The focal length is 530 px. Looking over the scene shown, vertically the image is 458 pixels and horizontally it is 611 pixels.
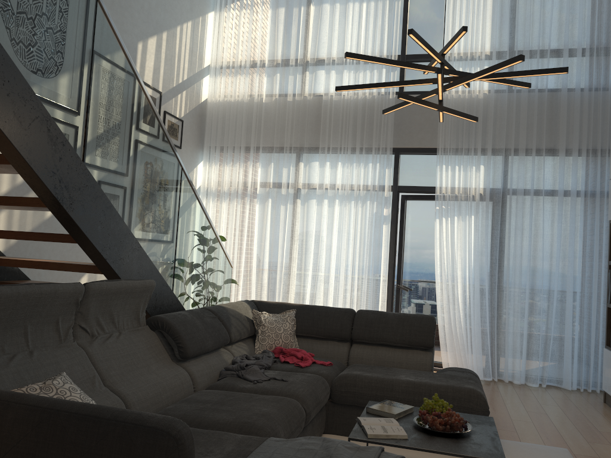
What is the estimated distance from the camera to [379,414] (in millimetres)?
2862

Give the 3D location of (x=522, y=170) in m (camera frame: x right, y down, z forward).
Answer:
(2.26, -0.61, 5.51)

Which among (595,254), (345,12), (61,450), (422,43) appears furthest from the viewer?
(345,12)

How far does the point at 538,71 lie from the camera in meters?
2.59

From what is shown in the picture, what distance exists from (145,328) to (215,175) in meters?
3.55

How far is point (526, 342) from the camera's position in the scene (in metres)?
5.44

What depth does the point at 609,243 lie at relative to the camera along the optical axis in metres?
4.98

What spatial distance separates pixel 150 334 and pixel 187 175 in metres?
1.27

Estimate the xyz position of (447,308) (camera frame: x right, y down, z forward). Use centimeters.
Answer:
(145, 81, 543)

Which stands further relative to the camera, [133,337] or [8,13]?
[133,337]

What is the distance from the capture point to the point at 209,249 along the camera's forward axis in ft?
14.0

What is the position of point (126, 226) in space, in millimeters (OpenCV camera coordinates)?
(-1046, -16, 3088)

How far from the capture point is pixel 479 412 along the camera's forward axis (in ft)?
10.7

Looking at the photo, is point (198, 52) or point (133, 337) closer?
point (133, 337)

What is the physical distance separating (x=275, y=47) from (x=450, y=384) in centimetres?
450

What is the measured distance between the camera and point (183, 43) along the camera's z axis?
6030mm

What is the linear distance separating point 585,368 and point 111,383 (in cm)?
477

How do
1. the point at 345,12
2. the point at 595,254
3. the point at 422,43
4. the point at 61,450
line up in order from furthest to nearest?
the point at 345,12 → the point at 595,254 → the point at 422,43 → the point at 61,450

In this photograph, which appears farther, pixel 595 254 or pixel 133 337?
pixel 595 254

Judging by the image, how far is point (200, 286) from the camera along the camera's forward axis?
4.16 m

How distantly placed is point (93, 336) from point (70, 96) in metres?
1.21

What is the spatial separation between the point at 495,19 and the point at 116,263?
4.77 metres

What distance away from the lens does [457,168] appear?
5.80 m
